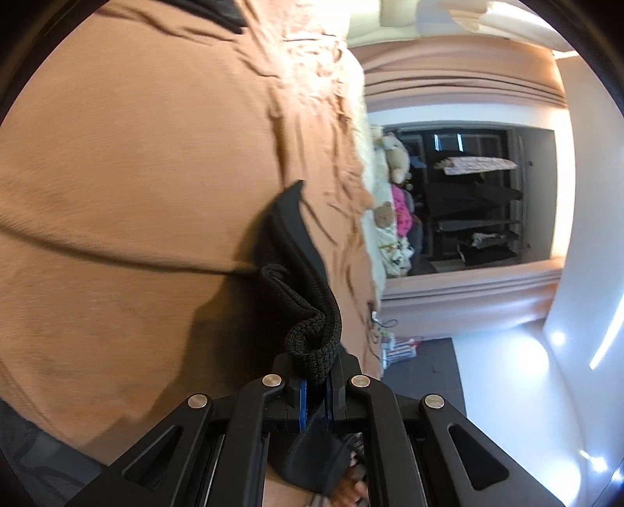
Operator: What margin of depth does point (387, 274) have over the brown blanket at pixel (137, 176), in metres? Leave out the unit.
Robot: 1.81
Operator: How far back from the lens is the dark wardrobe at pixel (476, 203), in metres? Leave out the unit.
Robot: 1.65
Operator: Judging from the image, how far is point (396, 298) from the brown blanket at pixel (137, 176), in metres? Leave out the unit.
Robot: 1.96
Operator: If I drew a straight line from point (408, 265) to the dark wardrobe at pixel (476, 203), how long would it be, in metres? Leave out the unit.
Robot: 0.84
Operator: depth from camera for point (408, 265)
Report lengths in metres. Leave out the unit.
Robot: 1.96
Operator: Point (163, 106) is how far from the camera, in metres? Leave out the unit.
Robot: 0.11
